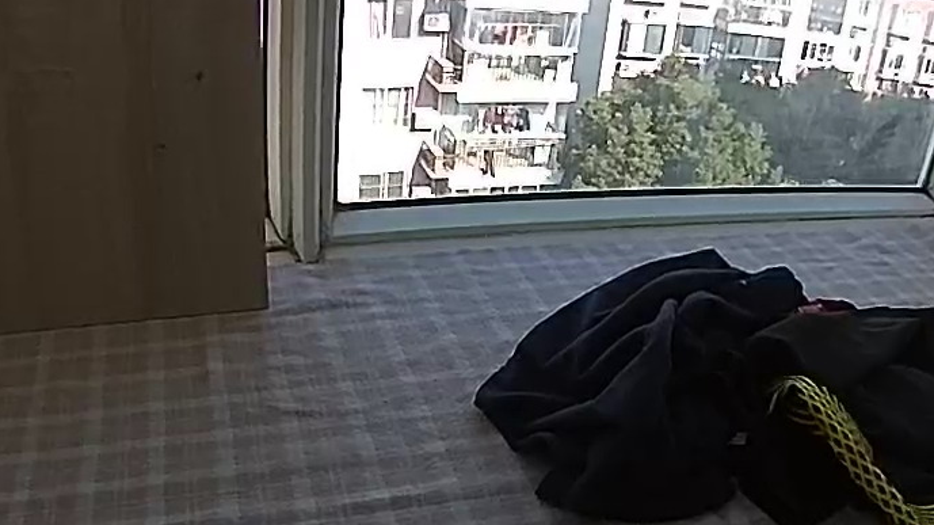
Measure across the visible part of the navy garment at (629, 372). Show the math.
Physical span ≈ 18.5 cm
Opposite edges: (526, 335), (756, 417)
Span in the image = sqrt((756 - 526)^2 + (417 - 335)^2) = 244 px
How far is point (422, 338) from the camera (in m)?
0.687
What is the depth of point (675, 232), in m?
0.910
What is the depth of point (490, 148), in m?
0.884
